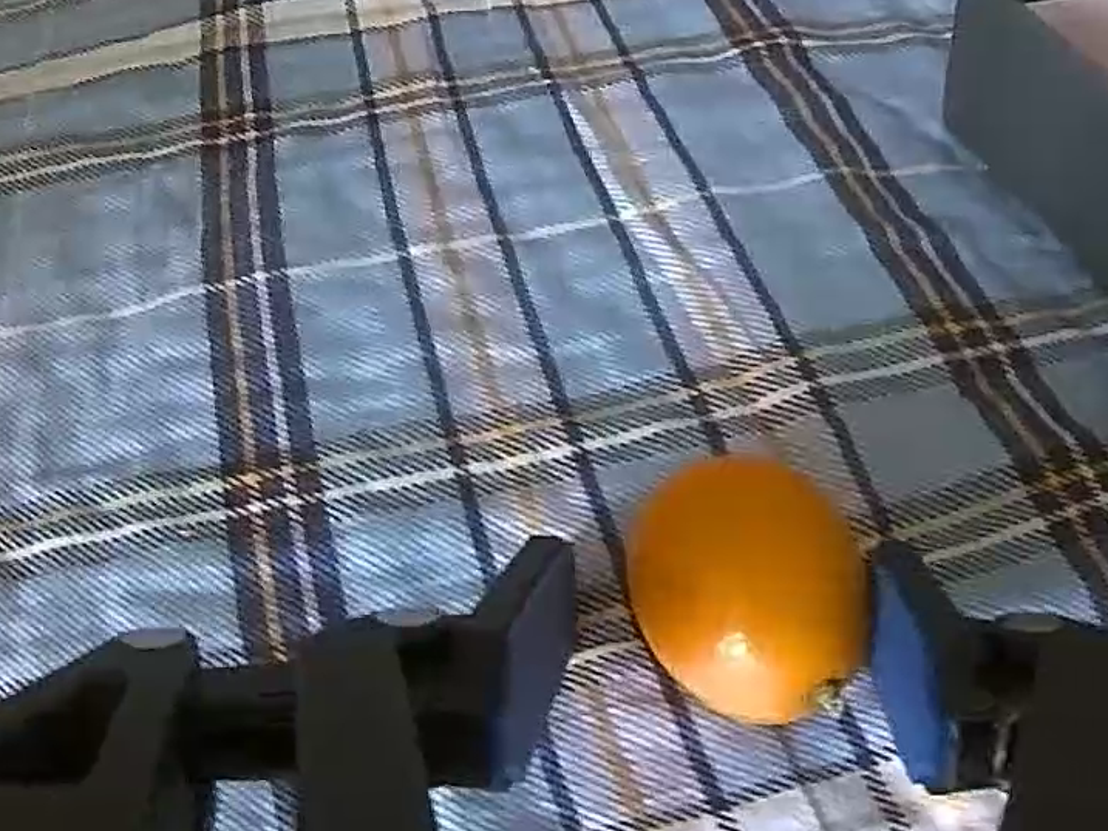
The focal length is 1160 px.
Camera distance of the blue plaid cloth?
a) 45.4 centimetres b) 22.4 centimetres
b)
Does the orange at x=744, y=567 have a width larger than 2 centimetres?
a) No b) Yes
b)
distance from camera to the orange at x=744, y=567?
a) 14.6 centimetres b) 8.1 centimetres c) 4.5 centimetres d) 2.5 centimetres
a)
